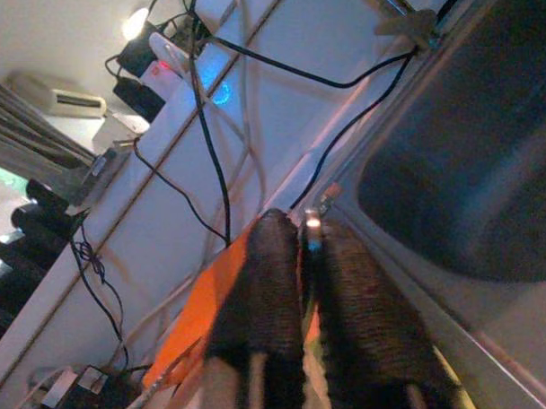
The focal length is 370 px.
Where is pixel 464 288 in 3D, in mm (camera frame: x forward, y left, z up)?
(171, -92, -40)

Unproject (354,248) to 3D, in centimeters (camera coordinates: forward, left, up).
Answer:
(7.7, -1.7, -0.9)

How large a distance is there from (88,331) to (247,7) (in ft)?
1.728

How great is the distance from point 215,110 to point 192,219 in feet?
0.511

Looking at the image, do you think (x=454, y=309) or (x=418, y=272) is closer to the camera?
(x=454, y=309)

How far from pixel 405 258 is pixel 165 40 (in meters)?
0.417

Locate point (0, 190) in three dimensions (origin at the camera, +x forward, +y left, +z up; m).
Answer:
(1.046, 0.801, 0.041)

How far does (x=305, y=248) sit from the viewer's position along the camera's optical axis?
0.086 meters

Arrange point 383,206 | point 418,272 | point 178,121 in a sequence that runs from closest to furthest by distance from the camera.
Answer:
point 418,272 < point 383,206 < point 178,121

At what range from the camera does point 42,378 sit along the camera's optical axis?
0.571 metres

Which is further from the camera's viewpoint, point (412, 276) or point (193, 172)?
point (193, 172)

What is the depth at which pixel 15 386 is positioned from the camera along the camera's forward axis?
574 mm

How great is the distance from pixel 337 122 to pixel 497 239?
0.247 m

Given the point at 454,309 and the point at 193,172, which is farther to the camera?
the point at 193,172

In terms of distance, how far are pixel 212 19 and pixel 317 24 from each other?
0.136 m

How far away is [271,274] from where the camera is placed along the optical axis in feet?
0.227

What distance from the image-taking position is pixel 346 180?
0.421 meters

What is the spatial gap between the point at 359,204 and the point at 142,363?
431 mm

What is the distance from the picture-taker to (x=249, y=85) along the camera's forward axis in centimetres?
49.2

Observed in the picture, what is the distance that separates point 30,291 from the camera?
1.947 feet

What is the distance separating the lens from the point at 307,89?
49.8 cm

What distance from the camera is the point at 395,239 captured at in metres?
0.263

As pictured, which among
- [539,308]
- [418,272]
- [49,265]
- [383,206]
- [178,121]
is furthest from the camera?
[49,265]
